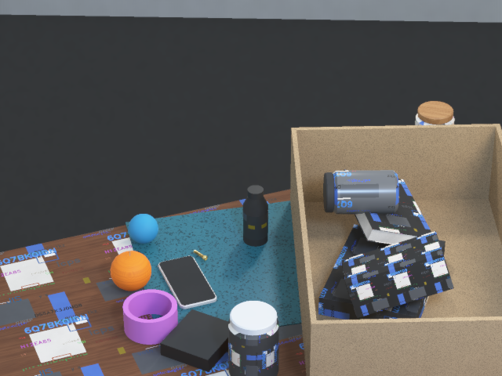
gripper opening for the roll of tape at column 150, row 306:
0.09 metres
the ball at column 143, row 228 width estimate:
0.05 metres
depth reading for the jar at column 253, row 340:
2.49 metres
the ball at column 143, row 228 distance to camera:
2.85 metres
